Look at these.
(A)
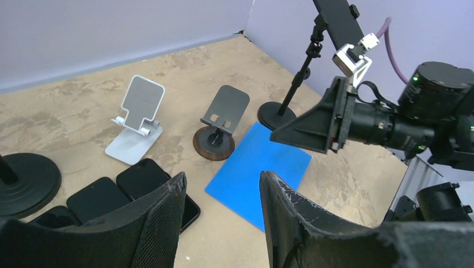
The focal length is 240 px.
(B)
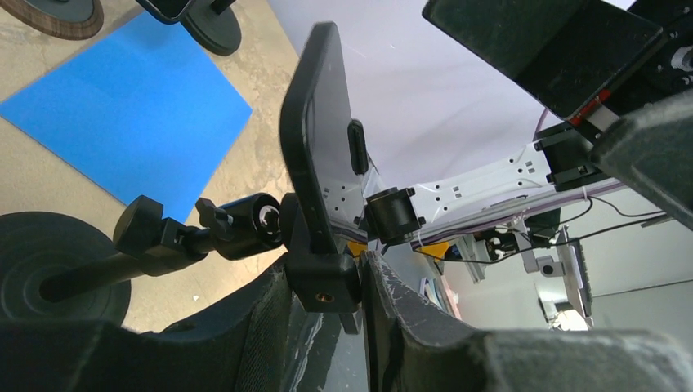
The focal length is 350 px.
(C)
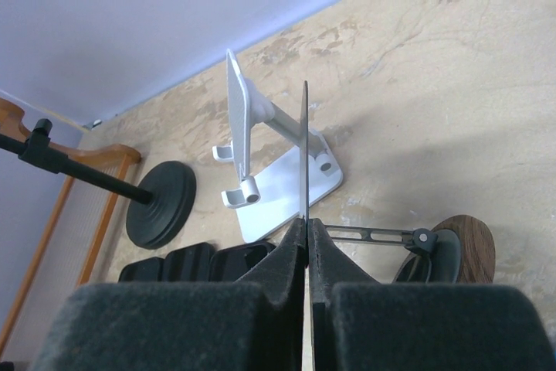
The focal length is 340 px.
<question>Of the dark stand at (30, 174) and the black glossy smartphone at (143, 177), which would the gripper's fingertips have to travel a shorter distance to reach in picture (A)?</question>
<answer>the black glossy smartphone</answer>
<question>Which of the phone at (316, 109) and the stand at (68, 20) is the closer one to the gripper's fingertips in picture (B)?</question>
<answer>the phone</answer>
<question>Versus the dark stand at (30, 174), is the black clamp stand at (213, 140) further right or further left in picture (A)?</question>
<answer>right</answer>
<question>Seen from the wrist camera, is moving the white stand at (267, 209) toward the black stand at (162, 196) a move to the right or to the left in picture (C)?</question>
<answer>left</answer>
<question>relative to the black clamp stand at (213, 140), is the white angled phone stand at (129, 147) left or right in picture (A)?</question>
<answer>left</answer>
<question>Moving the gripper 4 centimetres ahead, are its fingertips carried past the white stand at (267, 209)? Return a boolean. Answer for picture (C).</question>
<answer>false</answer>
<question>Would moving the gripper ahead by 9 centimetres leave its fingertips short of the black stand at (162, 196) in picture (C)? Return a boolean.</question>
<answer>true</answer>
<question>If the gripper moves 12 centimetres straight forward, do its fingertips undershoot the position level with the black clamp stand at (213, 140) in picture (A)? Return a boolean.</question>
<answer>true</answer>
